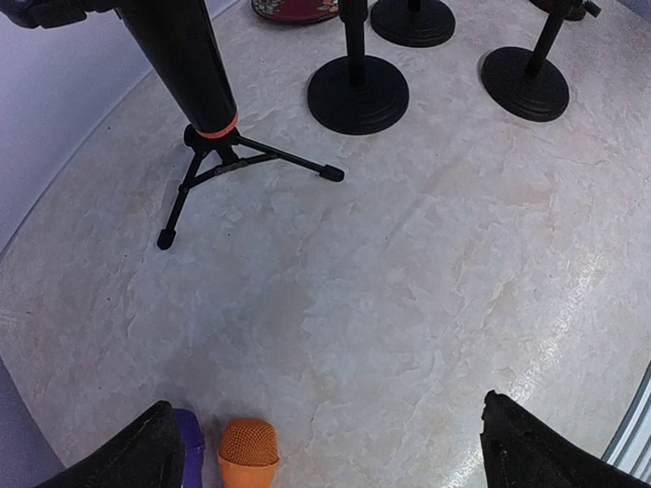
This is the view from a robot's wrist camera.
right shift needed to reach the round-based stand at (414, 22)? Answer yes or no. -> yes
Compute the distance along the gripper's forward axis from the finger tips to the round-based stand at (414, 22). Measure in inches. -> 15.8 inches
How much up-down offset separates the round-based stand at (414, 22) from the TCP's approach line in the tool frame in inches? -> 6.6 inches up
